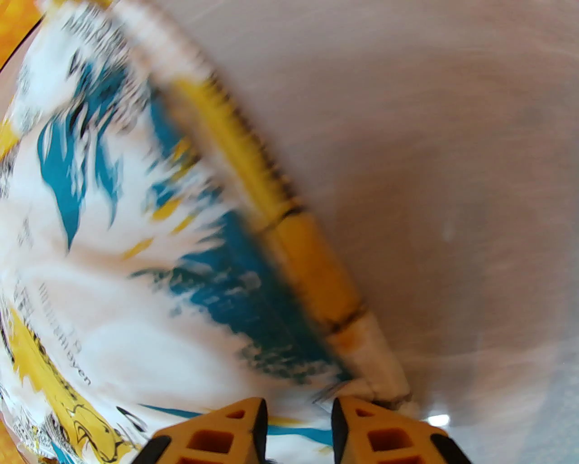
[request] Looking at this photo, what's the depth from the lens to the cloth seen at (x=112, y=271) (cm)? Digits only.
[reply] 10.8
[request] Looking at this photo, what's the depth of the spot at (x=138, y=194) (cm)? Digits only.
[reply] 9.8
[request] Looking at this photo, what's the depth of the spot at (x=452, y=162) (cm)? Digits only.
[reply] 7.0
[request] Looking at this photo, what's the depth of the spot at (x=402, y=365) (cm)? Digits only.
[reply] 8.2
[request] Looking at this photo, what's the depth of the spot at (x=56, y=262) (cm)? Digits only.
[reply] 12.0
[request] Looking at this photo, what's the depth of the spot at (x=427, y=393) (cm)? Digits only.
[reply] 8.1
